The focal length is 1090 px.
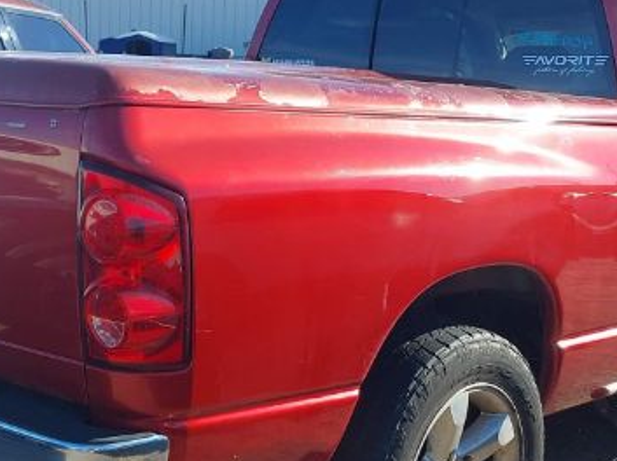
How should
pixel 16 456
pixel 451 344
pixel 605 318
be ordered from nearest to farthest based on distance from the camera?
pixel 16 456
pixel 451 344
pixel 605 318

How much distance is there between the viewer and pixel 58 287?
7.45 feet

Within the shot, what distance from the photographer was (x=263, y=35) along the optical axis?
4.78 m

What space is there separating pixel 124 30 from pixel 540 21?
81.3 ft

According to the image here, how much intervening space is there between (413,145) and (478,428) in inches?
34.8

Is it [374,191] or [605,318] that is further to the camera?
[605,318]

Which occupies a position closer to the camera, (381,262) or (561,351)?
(381,262)

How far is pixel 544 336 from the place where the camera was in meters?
3.28

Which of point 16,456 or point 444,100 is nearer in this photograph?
point 16,456

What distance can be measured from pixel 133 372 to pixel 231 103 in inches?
24.3

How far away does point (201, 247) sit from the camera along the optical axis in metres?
2.21

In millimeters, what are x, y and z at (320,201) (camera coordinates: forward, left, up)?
(2448, -27, 63)

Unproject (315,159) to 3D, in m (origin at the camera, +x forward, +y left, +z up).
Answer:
(2.47, -0.02, 0.16)

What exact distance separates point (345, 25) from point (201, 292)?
2452mm

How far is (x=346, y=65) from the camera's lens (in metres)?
4.40

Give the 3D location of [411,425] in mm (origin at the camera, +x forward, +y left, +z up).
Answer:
(2727, -262, -494)

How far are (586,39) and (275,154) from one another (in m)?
1.82

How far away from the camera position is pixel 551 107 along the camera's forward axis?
3238 mm

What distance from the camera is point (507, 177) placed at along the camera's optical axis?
116 inches

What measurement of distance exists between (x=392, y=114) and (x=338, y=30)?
1.83m

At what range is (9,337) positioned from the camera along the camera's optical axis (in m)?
2.40

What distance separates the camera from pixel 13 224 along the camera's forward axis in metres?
2.34

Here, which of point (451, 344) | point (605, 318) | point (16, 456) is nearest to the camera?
point (16, 456)
